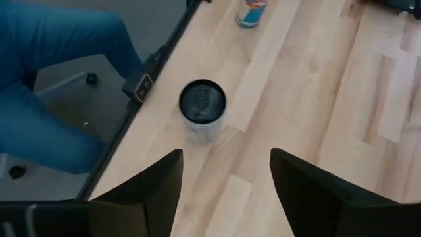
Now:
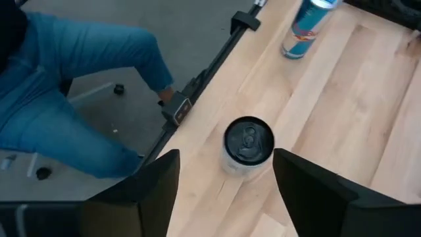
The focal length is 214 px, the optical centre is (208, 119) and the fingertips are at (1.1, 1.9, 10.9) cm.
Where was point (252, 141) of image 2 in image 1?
[206, 102]
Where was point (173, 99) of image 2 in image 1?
[134, 77]
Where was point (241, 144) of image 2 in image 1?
[196, 106]
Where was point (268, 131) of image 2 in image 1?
[219, 91]
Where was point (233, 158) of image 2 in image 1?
[192, 121]
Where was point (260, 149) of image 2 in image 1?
[214, 107]
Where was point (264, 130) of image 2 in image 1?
[216, 90]
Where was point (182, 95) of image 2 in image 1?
[141, 71]
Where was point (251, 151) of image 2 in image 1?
[206, 111]
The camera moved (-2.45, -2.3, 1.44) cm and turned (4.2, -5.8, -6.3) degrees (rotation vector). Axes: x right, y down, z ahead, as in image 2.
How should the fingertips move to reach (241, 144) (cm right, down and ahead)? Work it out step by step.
Match in image 1: (196, 106)
Lens distortion: small
Corrected for the turn = (196, 106) rotated by (-4.2, 5.8, 6.3) degrees = (218, 122)
Shift in x = 218 - 241 = -23 px
Pixels from centre = 218 - 208 = 10 px
Depth = (focal length × move right - pixels from centre × move ahead) / shift = (214 × (-2.45) - 10 × 1.44) / (-23) = (-524.3 - 14.4) / (-23) = -538.7 / (-23) = 23.4 cm
Right of the camera = (x - centre x) × depth / focal length = (241 - 208) × 23.4 / 214 = 3.6 cm
Down from the camera = (y - centre y) × depth / focal length = (144 - 119) × 23.4 / 214 = 2.7 cm
Offset = (right, down, depth) - fingertips = (3.6, 2.7, 23.4) - (1.1, 1.9, 10.9) = (2.5, 0.8, 12.5) cm
Between the fingers? no
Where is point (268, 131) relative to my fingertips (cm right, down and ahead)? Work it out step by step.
Match in image 1: (219, 91)
Lens distortion: small
Corrected for the turn = (219, 91) rotated by (-4.2, 5.8, 6.3) degrees = (243, 109)
Shift in x = 243 - 268 = -25 px
Pixels from centre = 243 - 208 = 35 px
Depth = (focal length × move right - pixels from centre × move ahead) / shift = (214 × (-2.45) - 35 × 1.44) / (-25) = (-524.3 - 50.4) / (-25) = -574.7 / (-25) = 23.0 cm
Right of the camera = (x - centre x) × depth / focal length = (268 - 208) × 23.0 / 214 = 6.4 cm
Down from the camera = (y - centre y) × depth / focal length = (131 - 119) × 23.0 / 214 = 1.3 cm
Offset = (right, down, depth) - fingertips = (6.4, 1.3, 23.0) - (1.1, 1.9, 10.9) = (5.3, -0.6, 12.1) cm
Between the fingers? no
